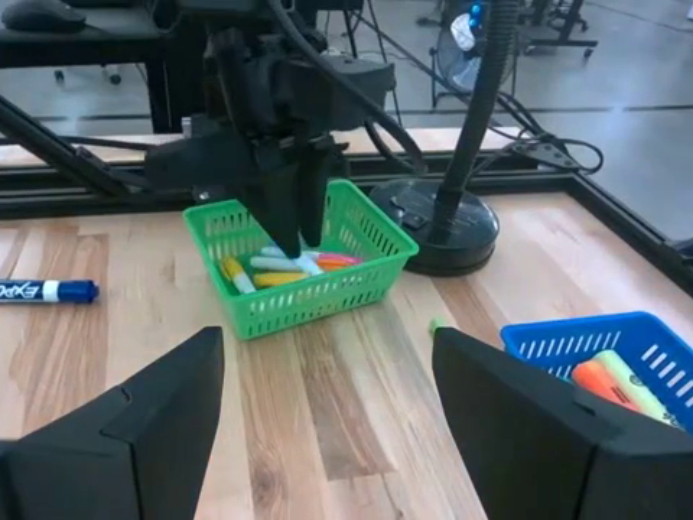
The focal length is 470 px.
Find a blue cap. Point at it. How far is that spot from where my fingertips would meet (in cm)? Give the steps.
Where the fingertips would meet: at (329, 341), depth ≈ 10.9 cm
Blue cap: at (78, 291), depth ≈ 35.2 cm
Forward = object depth − fingertip depth = 35.2 − 10.9 = 24.3 cm
Right of the fingertips ≈ -16.5 cm
Down from the fingertips ≈ 0.4 cm
Total distance = √(forward² + right² + down²) = √(24.3² + (-16.5)² + 0.4²) = 29.4 cm
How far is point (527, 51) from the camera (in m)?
3.730
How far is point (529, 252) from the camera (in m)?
0.444
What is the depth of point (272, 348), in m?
0.338
